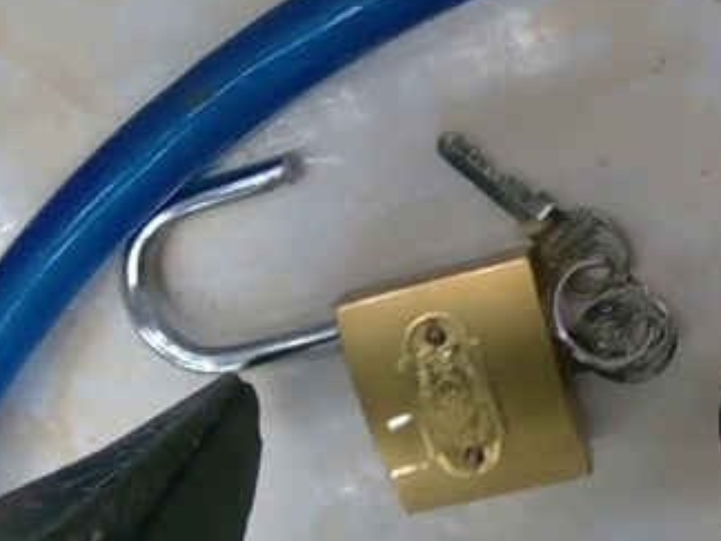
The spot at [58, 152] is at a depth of 16.1cm.
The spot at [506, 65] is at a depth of 13.9cm.
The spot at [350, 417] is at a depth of 16.2cm.
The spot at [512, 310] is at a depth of 14.1cm.
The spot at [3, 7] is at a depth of 15.6cm.
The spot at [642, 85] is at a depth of 13.5cm.
